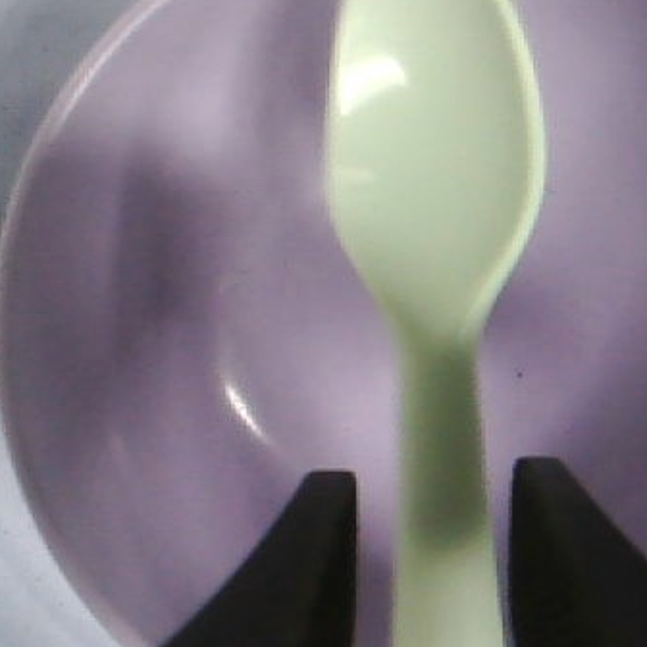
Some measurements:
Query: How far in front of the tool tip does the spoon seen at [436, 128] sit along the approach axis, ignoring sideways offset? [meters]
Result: 0.048 meters
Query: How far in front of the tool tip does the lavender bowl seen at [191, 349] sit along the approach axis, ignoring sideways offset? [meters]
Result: 0.070 meters
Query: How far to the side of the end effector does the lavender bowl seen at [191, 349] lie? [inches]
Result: 1.8 inches left
